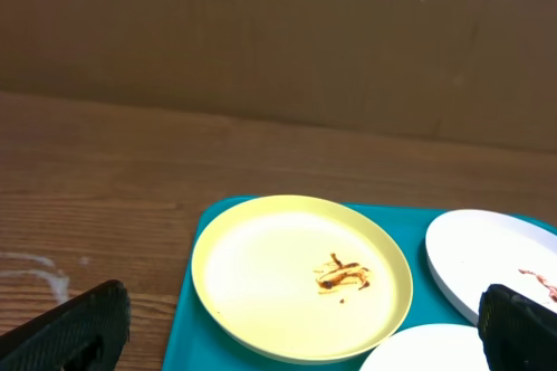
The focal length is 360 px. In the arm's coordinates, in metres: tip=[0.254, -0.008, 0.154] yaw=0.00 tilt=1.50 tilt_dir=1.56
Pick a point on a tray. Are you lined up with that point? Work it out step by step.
Tray: at (203, 350)
Where the gripper would land if lowered straight down: below the image
Gap right in the image ≈ -0.044 m
Gap up in the image ≈ 0.088 m
Image right, in the arm's axes = (cos(yaw), sin(yaw)) = (cos(0.00), sin(0.00)) = (1.000, 0.000)
Image up, in the arm's axes = (-sin(yaw), cos(yaw)) = (0.000, 1.000)
Move = gap right × image right + gap up × image up = -0.044 × (1.000, 0.000) + 0.088 × (0.000, 1.000) = (-0.044, 0.088) m
Target = tip + move = (0.254, -0.008) + (-0.044, 0.088) = (0.210, 0.080) m
Length of the move = √((-0.044)² + 0.088²) = 0.098 m
Lined up (within 0.02 m)? 0.098 ≥ 0.02, so no
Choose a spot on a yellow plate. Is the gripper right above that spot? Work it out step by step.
Yellow plate: at (307, 321)
Where the gripper would land if lowered straight down: below the image
Gap right in the image ≈ 0.028 m
Gap up in the image ≈ 0.117 m
Image right, in the arm's axes = (cos(yaw), sin(yaw)) = (cos(0.00), sin(0.00)) = (1.000, 0.000)
Image up, in the arm's axes = (-sin(yaw), cos(yaw)) = (0.000, 1.000)
Move = gap right × image right + gap up × image up = 0.028 × (1.000, 0.000) + 0.117 × (0.000, 1.000) = (0.028, 0.117) m
Target = tip + move = (0.254, -0.008) + (0.028, 0.117) = (0.282, 0.109) m
Length of the move = √(0.028² + 0.117²) = 0.120 m
Lined up (within 0.02 m)? 0.120 ≥ 0.02, so no
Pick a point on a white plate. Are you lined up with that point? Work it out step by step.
White plate: at (486, 245)
Where the gripper would land if lowered straight down: below the image
Gap right in the image ≈ 0.224 m
Gap up in the image ≈ 0.232 m
Image right, in the arm's axes = (cos(yaw), sin(yaw)) = (cos(0.00), sin(0.00)) = (1.000, 0.000)
Image up, in the arm's axes = (-sin(yaw), cos(yaw)) = (0.000, 1.000)
Move = gap right × image right + gap up × image up = 0.224 × (1.000, 0.000) + 0.232 × (0.000, 1.000) = (0.224, 0.232) m
Target = tip + move = (0.254, -0.008) + (0.224, 0.232) = (0.478, 0.224) m
Length of the move = √(0.224² + 0.232²) = 0.322 m
Lined up (within 0.02 m)? 0.322 ≥ 0.02, so no
